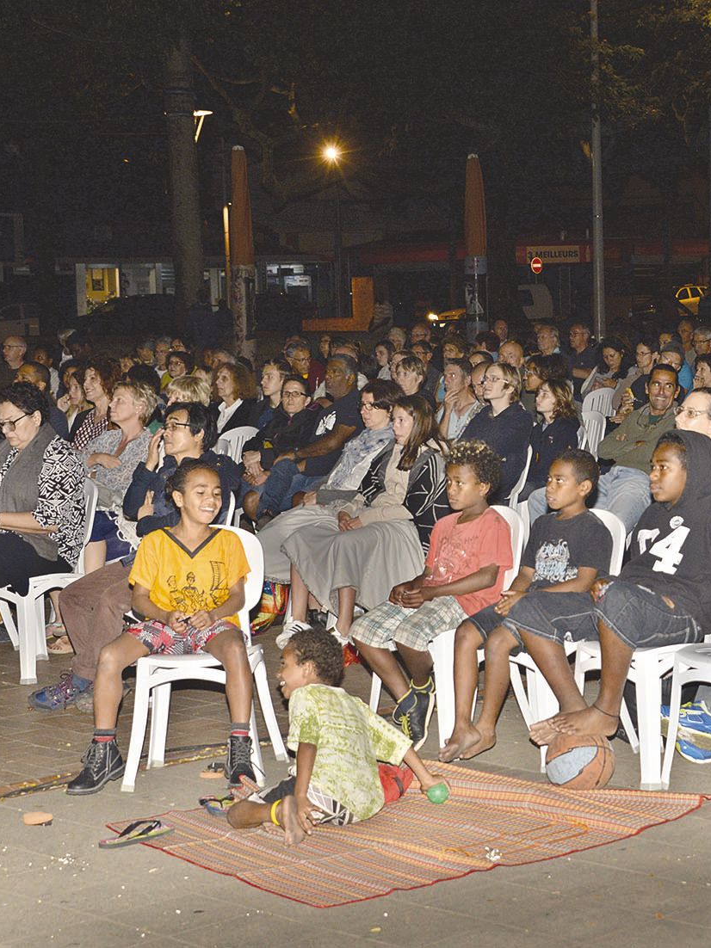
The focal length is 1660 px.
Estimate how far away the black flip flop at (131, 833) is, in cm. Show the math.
Edge pixels: (98, 845), (170, 824)
Real span ≈ 26.8 cm
Span in the image = √((170 - 98)² + (845 - 824)²) = 75 px
Depth = focal length · real span / span in the image = 1660 · 26.8 / 75 = 593.2 cm
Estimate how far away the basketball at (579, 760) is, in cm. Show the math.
Edge pixels: (545, 764), (614, 764)
Real span ≈ 26.6 cm
Span in the image = 614 - 545 = 69 px
Depth = focal length · real span / span in the image = 1660 · 26.6 / 69 = 639.9 cm
